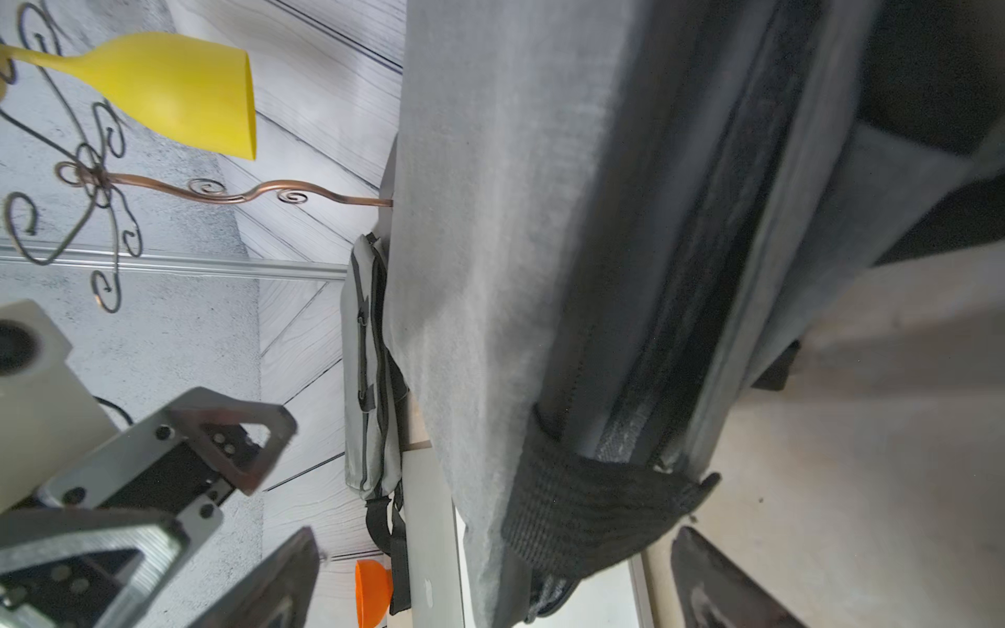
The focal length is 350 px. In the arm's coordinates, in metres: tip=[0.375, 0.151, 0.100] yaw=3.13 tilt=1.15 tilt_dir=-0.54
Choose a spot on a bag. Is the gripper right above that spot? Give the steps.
Bag: pixel (375, 380)
Spot straight below the gripper: (697, 473)
Gap right in the image ~ -0.423 m
Gap up in the image ~ -0.015 m, after correcting for the viewing angle (in raw pixels, the point is above the landing spot)
Image right, in the arm's axes = (cos(yaw), sin(yaw)) = (cos(3.13), sin(3.13)) = (-1.000, 0.012)
Image up, in the arm's axes = (-sin(yaw), cos(yaw)) = (-0.012, -1.000)
Move = gap right * image right + gap up * image up = -0.423 * (-1.000, 0.012) + (-0.015) * (-0.012, -1.000) = (0.423, 0.010) m
New position = tip + move = (0.375, 0.151) + (0.423, 0.010) = (0.798, 0.161) m
Distance to move = sqrt(0.423**2 + 0.010**2) = 0.423 m
Lined up (within 0.02 m)? 0.423 >= 0.02, so no
